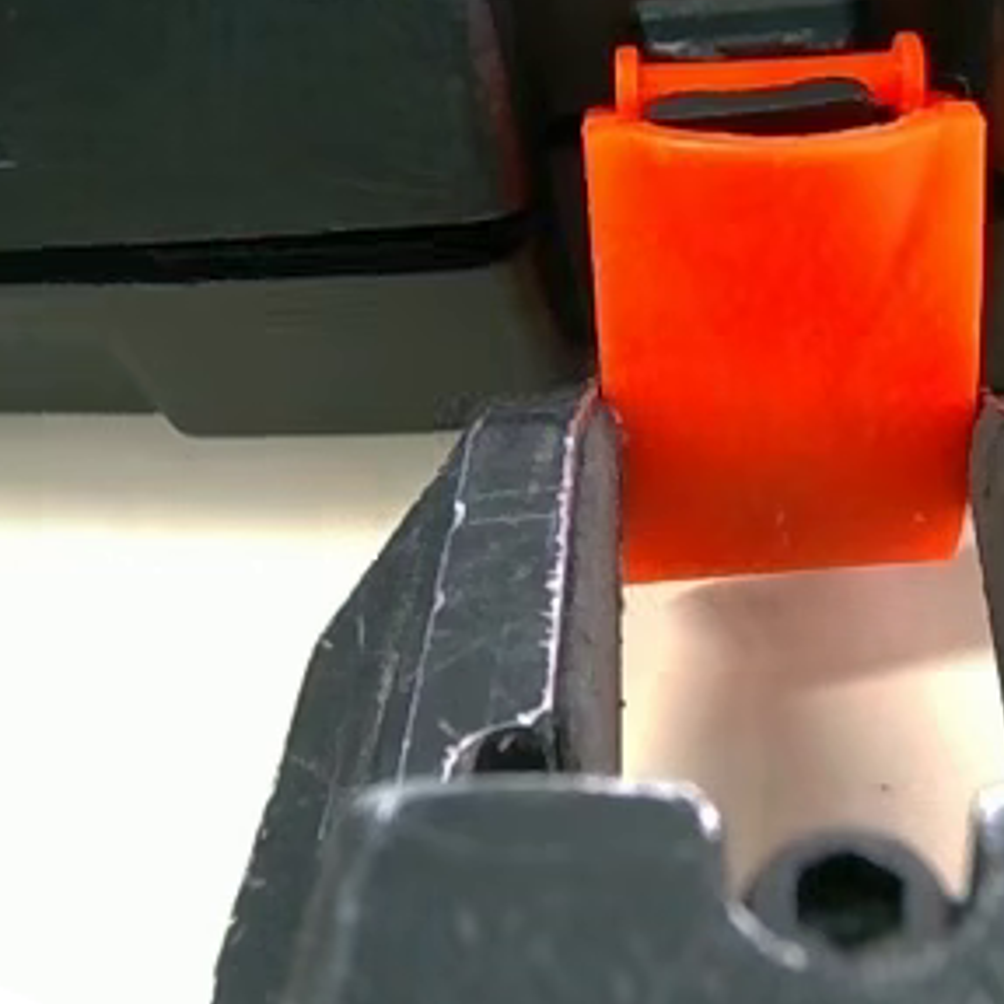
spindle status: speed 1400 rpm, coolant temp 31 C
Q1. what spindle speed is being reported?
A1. 1400 rpm

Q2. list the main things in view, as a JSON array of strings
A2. ["orange plastic latch", "dark case", "gripper jaws", "hex socket bolt", "pale surface"]

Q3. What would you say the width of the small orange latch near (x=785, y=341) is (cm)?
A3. 2.8 cm.

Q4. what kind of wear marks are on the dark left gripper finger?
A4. Scratches and worn, shiny edges

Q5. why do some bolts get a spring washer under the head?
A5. It helps keep the bolt from working loose under vibration.

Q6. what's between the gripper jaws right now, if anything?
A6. An orange plastic latch

